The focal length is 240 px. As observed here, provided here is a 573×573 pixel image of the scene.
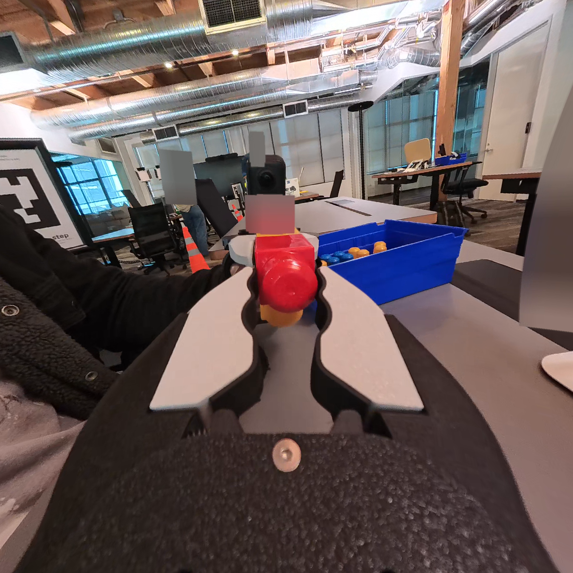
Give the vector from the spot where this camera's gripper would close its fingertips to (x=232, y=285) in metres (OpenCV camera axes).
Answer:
(-0.025, 0.008, -0.033)

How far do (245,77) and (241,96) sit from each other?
411 millimetres

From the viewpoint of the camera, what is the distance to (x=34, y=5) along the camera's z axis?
252.6 cm

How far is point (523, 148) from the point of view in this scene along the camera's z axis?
12.949 feet

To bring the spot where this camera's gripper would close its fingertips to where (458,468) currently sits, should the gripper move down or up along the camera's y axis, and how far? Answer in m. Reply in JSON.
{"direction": "down", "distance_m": 0.047}

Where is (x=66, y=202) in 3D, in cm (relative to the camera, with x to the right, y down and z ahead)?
(-64.6, -24.5, 70.4)

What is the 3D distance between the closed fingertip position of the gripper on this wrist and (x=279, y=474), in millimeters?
107

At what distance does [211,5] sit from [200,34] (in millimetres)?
296

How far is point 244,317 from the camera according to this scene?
0.307 feet

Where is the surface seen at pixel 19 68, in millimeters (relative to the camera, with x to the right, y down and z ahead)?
(-2955, -2417, 2661)

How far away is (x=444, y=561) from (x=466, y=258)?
0.656 metres

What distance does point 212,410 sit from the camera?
0.208 ft

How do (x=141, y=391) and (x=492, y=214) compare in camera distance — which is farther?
(x=492, y=214)

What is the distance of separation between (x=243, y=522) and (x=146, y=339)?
0.406 metres

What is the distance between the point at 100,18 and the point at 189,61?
114.7 cm

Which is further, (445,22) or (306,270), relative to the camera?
(445,22)

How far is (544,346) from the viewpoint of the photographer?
286 millimetres

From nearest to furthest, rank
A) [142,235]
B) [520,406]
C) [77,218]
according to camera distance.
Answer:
[520,406] < [77,218] < [142,235]

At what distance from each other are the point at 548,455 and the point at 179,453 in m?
0.282

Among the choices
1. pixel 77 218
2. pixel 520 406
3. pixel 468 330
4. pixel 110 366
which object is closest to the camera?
pixel 520 406

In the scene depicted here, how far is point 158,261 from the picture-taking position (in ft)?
11.811

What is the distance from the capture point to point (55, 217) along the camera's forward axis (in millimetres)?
691

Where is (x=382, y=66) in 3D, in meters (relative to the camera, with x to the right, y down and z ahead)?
(1.830, -4.198, 4.586)

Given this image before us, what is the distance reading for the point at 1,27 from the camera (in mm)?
2852

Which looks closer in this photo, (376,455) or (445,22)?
(376,455)

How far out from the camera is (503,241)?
259.9 cm

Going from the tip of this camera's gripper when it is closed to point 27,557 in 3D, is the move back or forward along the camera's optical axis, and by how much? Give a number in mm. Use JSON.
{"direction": "back", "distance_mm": 104}
